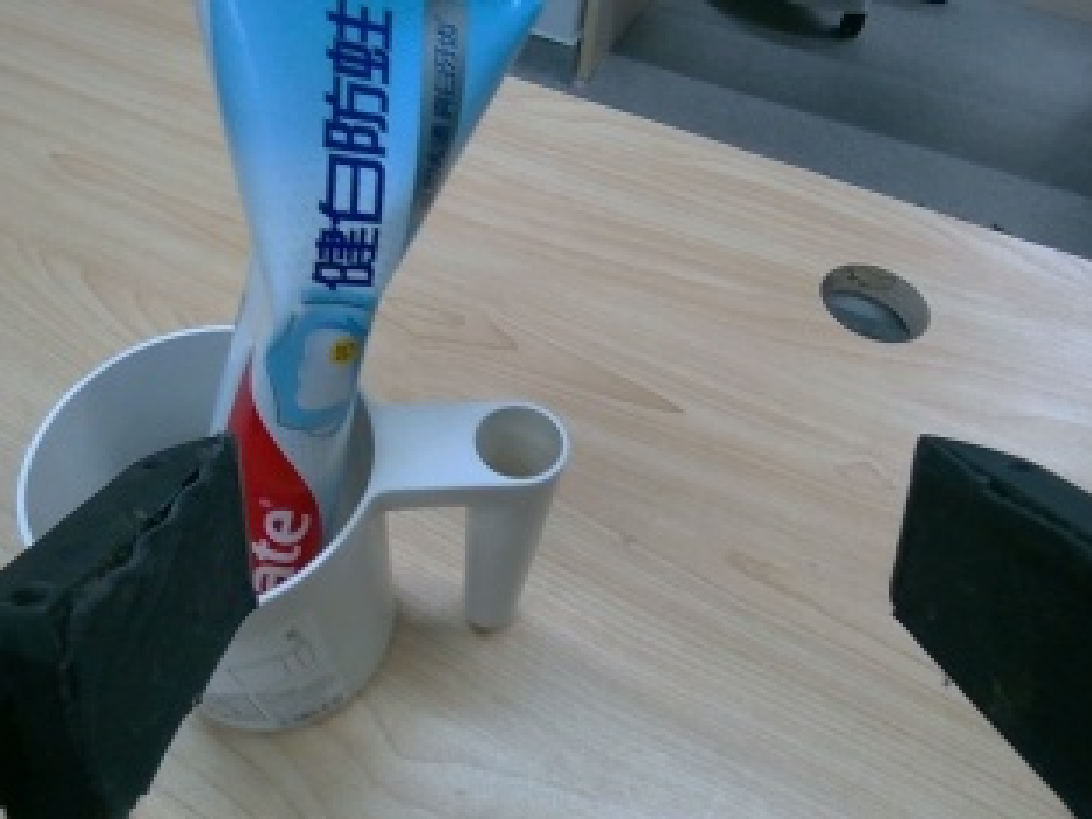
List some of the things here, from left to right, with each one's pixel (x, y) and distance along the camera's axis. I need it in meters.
white plastic cup: [316, 638], 0.173 m
toothpaste tube: [344, 120], 0.114 m

